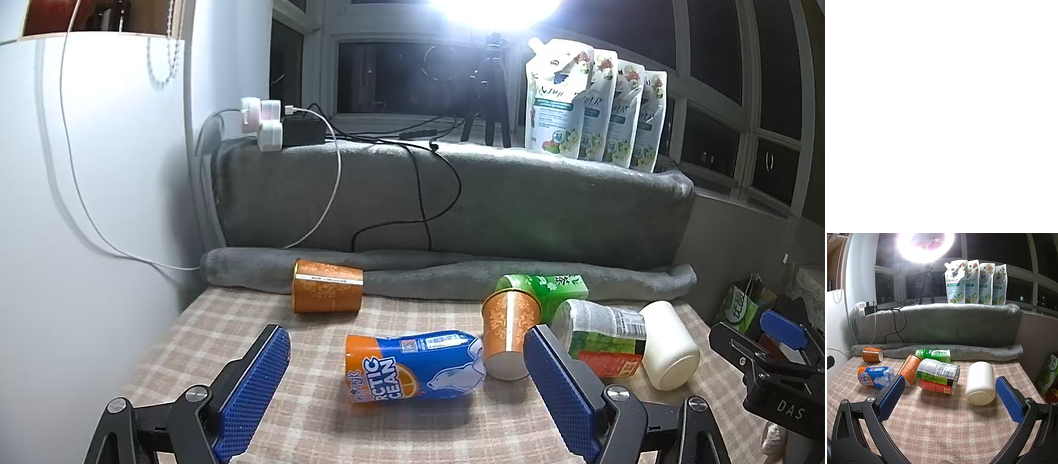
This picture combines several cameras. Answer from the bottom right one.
### Checking: how far is the large green-red can at pixel x=937, y=376 from my camera right now (millimeters)? Spell it out.
Two hundred forty-three millimetres

### So is the blue-orange can at pixel x=876, y=376 further from the camera than 400 millimetres, would you say? (Y/N)
N

### Report the depth value at the checked cloth at pixel x=941, y=425. In millimeters, please. Spell it out.
One hundred ninety-three millimetres

### Let me know the depth of the rolled grey blanket at pixel x=966, y=350. In millimeters, please. Spell it out.
Three hundred eighty-five millimetres

### Along the viewing direction, how far away is the green can at pixel x=934, y=354 (millimeters)? Spell it out.
Three hundred fifty-three millimetres

### From the camera, how far is the grey roll at pixel x=898, y=352 (millimeters)? Spell it out.
Four hundred twenty-nine millimetres

### Is the spot at x=962, y=437 or is the spot at x=891, y=306 the farther one from the camera?
The spot at x=891, y=306

### Report the depth value at the spot at x=1030, y=298. In millimeters, please. Spell it out.
Eight hundred eighty-nine millimetres

